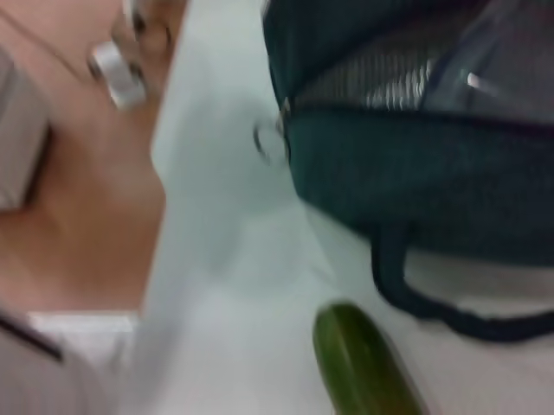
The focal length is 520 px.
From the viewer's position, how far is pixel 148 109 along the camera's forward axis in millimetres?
1138

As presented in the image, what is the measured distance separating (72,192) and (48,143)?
0.154 m

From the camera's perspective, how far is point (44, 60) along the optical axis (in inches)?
49.87

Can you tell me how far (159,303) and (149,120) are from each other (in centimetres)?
84.3

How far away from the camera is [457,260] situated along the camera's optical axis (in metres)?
0.334

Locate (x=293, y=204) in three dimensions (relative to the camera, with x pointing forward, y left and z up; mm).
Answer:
(370, -7, 4)

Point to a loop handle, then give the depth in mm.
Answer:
(433, 312), 287 mm

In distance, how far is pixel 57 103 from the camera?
1.175 meters

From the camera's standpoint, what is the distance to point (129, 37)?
4.178 feet

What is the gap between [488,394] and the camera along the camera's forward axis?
28.9 centimetres

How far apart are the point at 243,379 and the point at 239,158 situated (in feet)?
0.540

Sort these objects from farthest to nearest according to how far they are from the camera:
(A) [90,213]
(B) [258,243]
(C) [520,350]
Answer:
(A) [90,213] > (B) [258,243] > (C) [520,350]

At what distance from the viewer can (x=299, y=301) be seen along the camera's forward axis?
330 mm

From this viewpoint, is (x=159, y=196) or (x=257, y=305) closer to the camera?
(x=257, y=305)

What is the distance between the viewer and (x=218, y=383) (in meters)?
0.308

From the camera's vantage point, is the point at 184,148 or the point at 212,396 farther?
the point at 184,148

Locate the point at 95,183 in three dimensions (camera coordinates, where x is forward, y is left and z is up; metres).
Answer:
(1.035, 0.368, 0.051)
